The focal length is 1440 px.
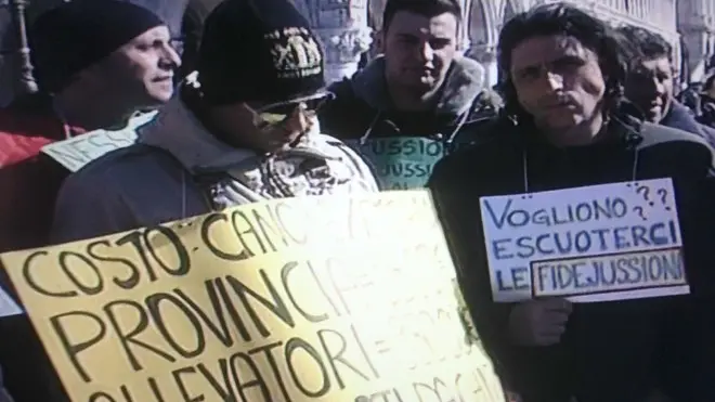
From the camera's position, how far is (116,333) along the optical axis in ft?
6.78

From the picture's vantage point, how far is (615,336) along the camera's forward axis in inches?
113

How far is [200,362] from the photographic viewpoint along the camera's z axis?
210cm

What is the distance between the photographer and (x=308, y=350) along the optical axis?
7.07 feet

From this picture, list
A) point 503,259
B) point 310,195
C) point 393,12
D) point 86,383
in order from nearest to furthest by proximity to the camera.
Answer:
point 86,383 → point 310,195 → point 503,259 → point 393,12

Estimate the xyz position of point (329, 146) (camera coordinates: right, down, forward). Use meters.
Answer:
(-0.05, -0.10, 2.57)

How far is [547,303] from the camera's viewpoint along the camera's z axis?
280 cm

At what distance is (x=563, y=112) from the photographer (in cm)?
288

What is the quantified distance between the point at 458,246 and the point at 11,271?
1.11 metres

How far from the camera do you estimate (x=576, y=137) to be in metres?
2.92

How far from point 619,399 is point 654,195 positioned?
1.36 feet

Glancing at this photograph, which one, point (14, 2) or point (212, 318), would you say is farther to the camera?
point (14, 2)

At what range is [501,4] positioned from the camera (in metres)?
13.5

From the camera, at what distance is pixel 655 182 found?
2.86 meters

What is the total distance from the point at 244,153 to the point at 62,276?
0.49m

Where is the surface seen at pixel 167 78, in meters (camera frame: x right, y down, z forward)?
(-0.42, -0.27, 3.18)

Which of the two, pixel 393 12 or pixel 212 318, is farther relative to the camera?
pixel 393 12

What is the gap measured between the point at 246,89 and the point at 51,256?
0.50 meters

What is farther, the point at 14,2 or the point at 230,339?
the point at 14,2

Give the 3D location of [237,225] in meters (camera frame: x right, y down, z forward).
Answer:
(-0.18, 0.04, 2.21)

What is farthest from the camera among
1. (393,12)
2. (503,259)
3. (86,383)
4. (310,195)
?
(393,12)

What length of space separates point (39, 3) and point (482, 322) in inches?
233

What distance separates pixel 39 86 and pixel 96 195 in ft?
2.98
